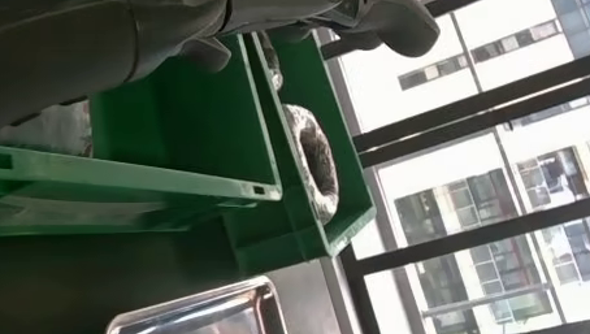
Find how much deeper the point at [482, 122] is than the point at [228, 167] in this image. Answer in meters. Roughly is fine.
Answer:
2.8
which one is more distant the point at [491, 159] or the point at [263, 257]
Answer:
point at [491, 159]
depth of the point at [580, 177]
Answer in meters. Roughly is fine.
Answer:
3.1
